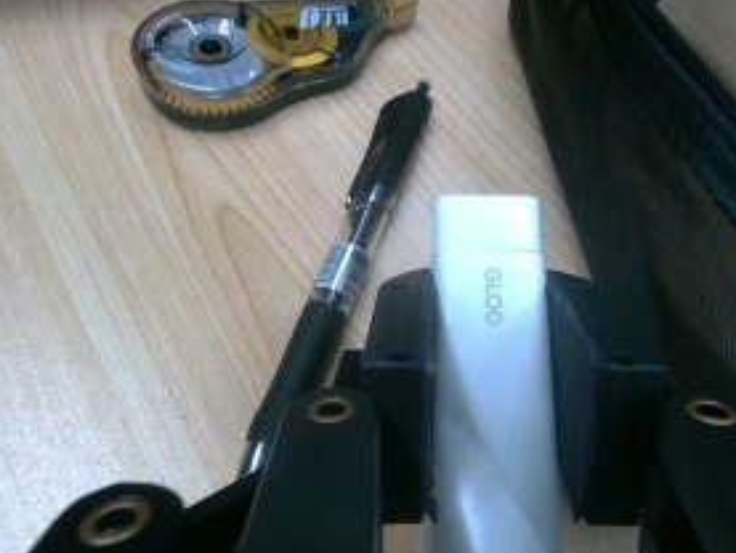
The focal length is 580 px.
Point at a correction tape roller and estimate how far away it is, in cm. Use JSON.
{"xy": [232, 59], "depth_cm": 18.4}
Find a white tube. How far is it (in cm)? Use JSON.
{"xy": [490, 549], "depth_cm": 8.4}
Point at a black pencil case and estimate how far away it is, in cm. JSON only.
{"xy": [734, 267], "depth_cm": 10.7}
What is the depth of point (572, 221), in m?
0.187
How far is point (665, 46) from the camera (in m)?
0.109
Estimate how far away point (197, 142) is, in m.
0.184
